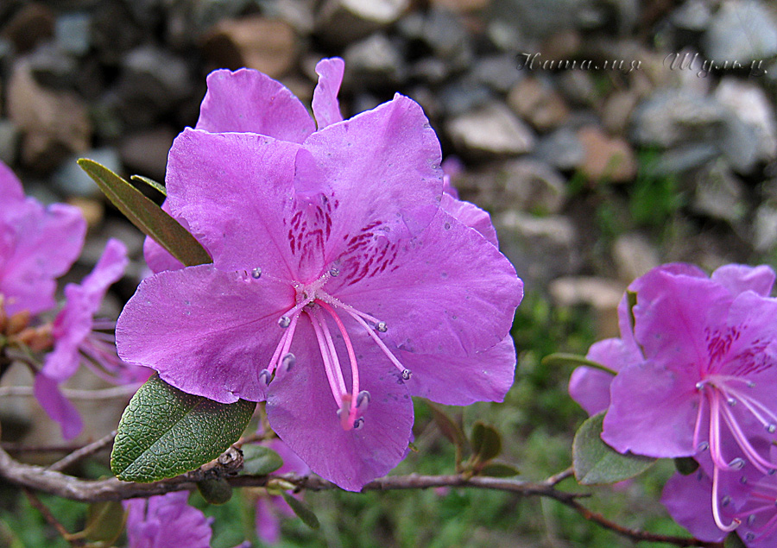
Question: Estimate depth: the pink petal seen at (x=205, y=330). Give it in metres.
Answer: Roughly 0.072 m.

Question: Compute the depth of the narrow green leaf seen at (x=173, y=432) in camera coordinates. Give it in metres.
Answer: Estimated at 0.071 m.

Question: What depth does the camera see the pink rhododendron flower seen at (x=324, y=274) at? Give it in metres.
Answer: The camera is 0.079 m from the pink rhododendron flower seen at (x=324, y=274).

